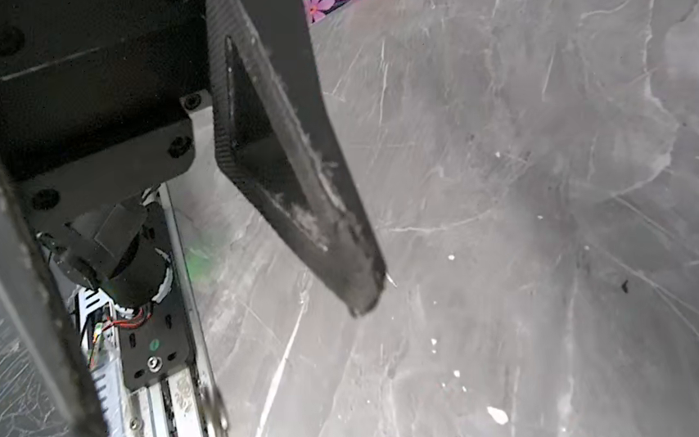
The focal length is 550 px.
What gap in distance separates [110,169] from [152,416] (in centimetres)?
37.6

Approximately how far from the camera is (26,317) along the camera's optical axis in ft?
0.254

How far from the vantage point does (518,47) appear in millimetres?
589

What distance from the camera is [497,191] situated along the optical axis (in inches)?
19.83

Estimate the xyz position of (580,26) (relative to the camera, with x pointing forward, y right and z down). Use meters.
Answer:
(0.581, 0.211, -0.173)

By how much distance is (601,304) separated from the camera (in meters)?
0.433

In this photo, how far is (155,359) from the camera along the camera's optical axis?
1.566 feet

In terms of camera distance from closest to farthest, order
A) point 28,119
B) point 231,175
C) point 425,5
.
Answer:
point 28,119 < point 231,175 < point 425,5

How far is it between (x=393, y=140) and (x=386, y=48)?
132 mm

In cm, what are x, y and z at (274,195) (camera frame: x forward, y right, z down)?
(13.0, -1.8, -0.5)

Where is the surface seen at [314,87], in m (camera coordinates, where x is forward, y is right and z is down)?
(0.111, -0.007, -0.025)

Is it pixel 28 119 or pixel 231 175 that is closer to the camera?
pixel 28 119

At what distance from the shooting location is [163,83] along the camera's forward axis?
0.143m

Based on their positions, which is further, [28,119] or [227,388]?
[227,388]

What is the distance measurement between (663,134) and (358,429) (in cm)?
32.1

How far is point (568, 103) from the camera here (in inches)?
21.06

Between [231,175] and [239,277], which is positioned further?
[239,277]

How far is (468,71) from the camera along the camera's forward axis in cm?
58.8

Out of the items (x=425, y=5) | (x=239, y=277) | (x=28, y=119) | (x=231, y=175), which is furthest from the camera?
(x=425, y=5)

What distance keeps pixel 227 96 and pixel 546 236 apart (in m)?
0.382

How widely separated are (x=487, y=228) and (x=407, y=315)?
9.5cm

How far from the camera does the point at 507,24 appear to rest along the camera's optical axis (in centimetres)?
61.1
